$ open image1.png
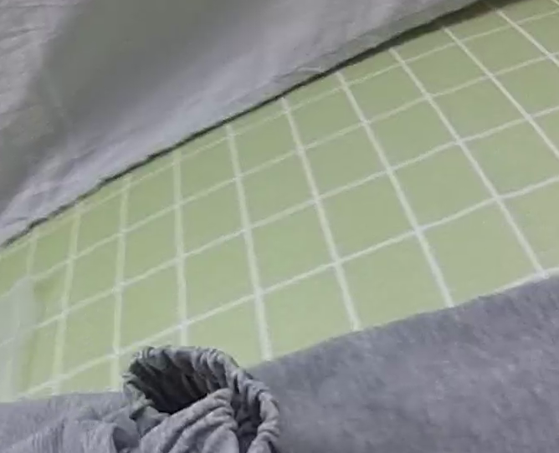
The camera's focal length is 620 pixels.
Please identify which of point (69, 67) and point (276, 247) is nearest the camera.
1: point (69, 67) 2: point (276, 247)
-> 2: point (276, 247)
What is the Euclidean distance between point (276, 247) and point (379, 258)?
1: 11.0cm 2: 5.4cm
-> 2: 5.4cm
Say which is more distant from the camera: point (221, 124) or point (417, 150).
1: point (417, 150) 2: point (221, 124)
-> 2: point (221, 124)
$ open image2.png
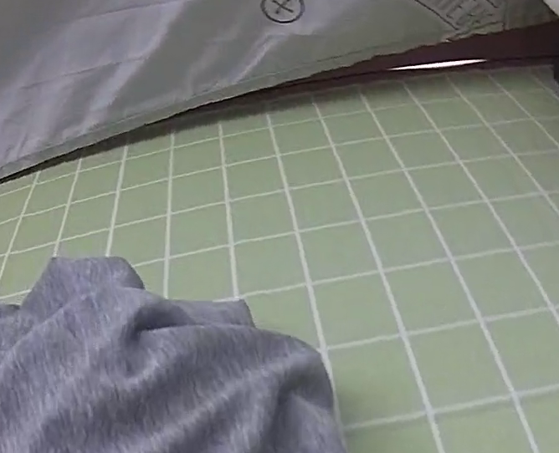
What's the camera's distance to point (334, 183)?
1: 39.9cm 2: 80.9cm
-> 1: 39.9cm
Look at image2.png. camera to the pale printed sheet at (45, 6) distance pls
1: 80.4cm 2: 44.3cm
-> 2: 44.3cm
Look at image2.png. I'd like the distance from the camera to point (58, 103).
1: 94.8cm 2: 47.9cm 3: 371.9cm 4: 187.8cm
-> 2: 47.9cm
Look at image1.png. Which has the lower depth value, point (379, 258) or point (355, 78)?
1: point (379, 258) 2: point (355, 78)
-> 1: point (379, 258)
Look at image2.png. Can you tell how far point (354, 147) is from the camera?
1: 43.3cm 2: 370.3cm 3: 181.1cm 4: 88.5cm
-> 1: 43.3cm
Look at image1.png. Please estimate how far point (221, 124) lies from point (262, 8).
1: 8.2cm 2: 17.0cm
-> 1: 8.2cm
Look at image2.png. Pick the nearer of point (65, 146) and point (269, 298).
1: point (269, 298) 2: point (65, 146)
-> 1: point (269, 298)
